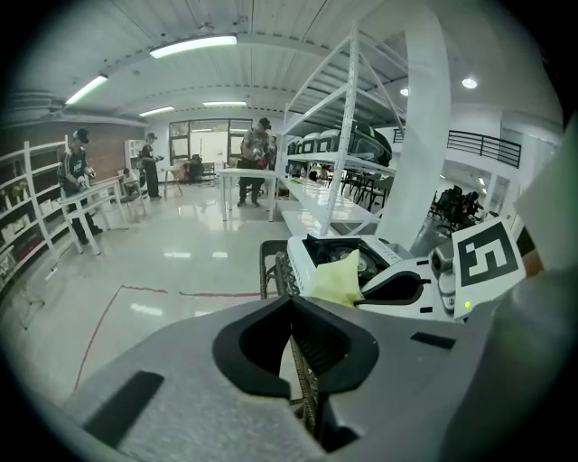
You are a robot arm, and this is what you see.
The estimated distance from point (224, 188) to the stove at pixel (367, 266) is 79.0 inches.
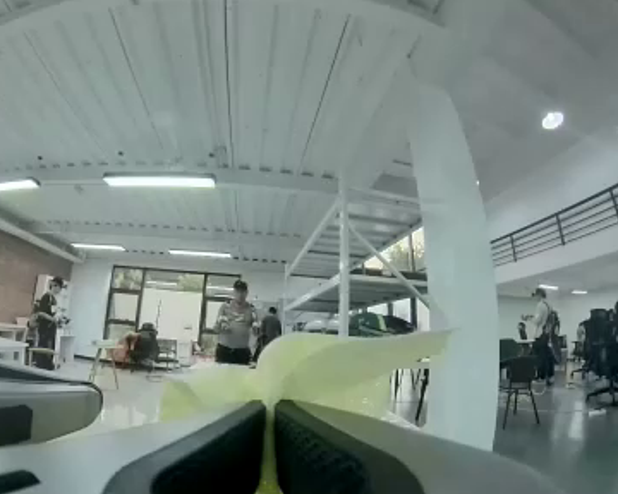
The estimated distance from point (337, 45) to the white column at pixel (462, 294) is 67.0 inches.
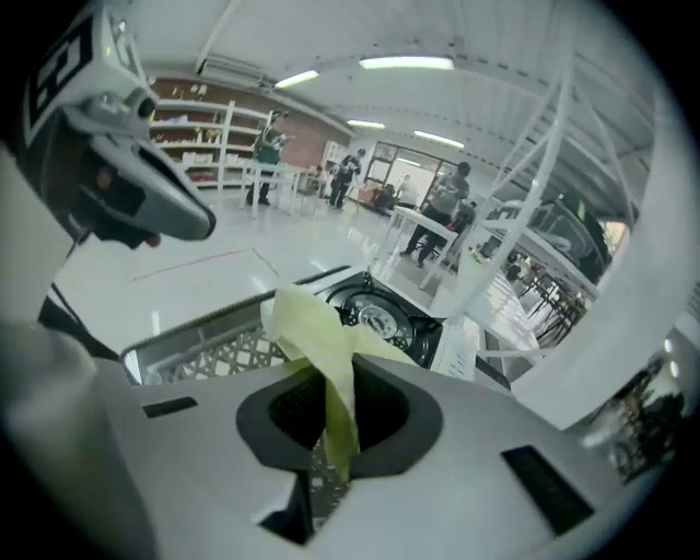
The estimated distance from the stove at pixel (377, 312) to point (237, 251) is 68.3 inches.
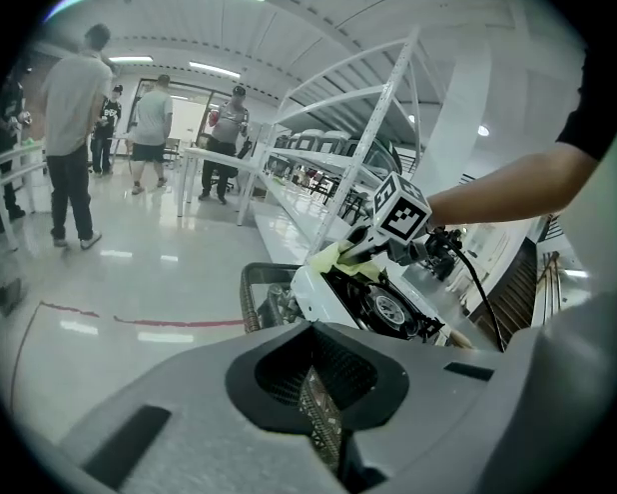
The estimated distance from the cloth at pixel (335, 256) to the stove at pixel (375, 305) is 4.7 inches.
